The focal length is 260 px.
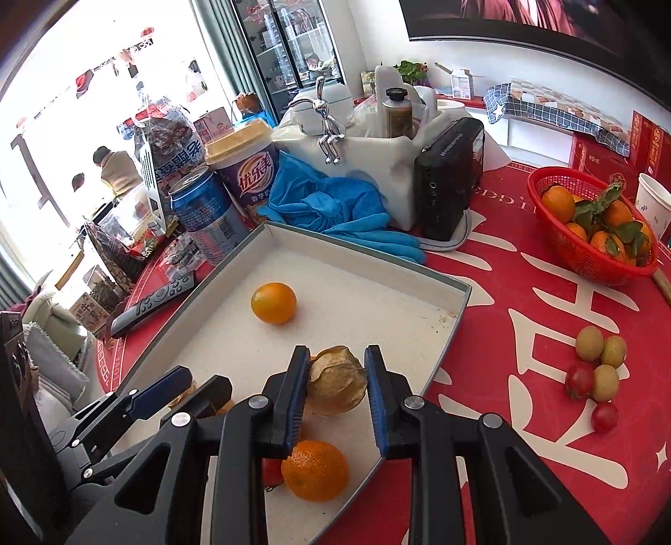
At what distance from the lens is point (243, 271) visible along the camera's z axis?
0.251 m

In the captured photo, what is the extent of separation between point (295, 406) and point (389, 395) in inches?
1.25

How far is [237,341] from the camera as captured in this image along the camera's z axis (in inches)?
8.18

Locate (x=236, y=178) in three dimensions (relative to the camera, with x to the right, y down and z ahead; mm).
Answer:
(-107, -114, 241)

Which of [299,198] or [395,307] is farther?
[299,198]

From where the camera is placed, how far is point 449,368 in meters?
0.155

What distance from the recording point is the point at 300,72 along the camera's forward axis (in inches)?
59.59

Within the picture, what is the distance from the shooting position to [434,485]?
4.4cm

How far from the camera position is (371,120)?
0.612 feet

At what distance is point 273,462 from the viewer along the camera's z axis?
0.121 meters

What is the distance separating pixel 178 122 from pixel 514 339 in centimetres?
49.0

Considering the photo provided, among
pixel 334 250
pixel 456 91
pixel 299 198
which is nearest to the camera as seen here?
pixel 334 250

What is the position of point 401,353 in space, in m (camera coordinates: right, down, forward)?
(0.043, 0.045, 0.169)

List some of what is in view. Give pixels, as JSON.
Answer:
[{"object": "red basket", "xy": [586, 259]}]

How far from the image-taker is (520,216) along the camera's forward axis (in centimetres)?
22.7

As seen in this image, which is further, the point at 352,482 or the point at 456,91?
the point at 456,91

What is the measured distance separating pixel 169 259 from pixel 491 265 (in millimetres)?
384

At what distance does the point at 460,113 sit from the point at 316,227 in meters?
0.231
